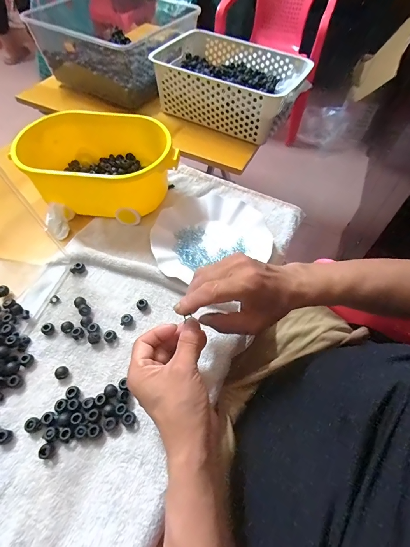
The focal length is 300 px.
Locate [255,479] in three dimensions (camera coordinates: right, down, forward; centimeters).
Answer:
(5.7, 23.3, 34.0)

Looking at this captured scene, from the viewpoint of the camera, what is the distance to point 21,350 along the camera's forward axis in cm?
37.8

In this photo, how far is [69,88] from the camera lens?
2.447 feet

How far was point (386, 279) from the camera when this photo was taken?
0.370 meters

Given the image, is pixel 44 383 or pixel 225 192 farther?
pixel 225 192

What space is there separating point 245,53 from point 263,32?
3.100 ft

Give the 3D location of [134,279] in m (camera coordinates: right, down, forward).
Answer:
(-0.104, 0.009, 0.445)

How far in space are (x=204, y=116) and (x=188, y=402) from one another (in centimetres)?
60.4

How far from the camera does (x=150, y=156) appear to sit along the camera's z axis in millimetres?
546

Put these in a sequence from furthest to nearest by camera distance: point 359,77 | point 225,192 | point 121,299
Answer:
point 359,77 > point 225,192 > point 121,299

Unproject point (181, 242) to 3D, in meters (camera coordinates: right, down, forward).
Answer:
(-0.036, -0.049, 0.474)

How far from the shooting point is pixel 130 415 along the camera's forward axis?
33.5 cm

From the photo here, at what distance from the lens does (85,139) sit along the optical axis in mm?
531

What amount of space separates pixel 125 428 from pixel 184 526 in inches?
4.98

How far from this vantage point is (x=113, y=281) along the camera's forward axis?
17.43 inches

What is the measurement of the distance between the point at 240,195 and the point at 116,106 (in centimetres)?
44.8

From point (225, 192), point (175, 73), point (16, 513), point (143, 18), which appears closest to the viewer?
point (16, 513)

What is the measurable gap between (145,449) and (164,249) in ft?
0.868

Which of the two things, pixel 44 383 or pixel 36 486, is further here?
pixel 44 383

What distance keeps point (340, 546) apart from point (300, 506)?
4.4 cm

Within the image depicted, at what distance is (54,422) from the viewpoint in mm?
329

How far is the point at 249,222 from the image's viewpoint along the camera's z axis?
51.6cm

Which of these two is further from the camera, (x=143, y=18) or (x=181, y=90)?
(x=143, y=18)
